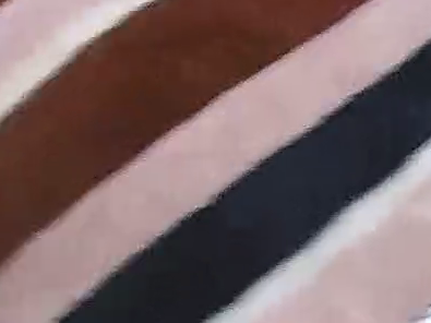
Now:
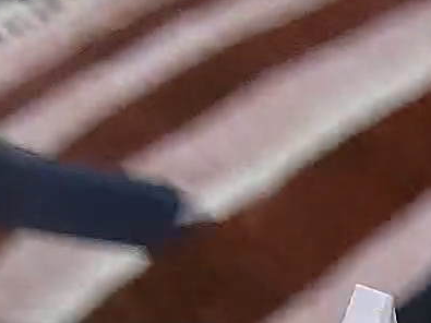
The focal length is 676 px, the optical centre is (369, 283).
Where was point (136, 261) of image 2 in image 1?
[115, 17]
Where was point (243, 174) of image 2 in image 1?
out of view
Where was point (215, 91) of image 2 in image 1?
out of view
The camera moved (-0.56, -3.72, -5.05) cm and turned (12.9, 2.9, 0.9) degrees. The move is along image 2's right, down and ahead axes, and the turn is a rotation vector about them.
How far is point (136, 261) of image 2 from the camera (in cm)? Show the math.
In image 1: (115, 17)
Lens distortion: too large to triangulate
Estimated depth: about 31.6 cm
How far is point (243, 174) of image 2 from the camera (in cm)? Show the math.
In image 1: out of view, so can't triangulate
Estimated depth: about 35.5 cm
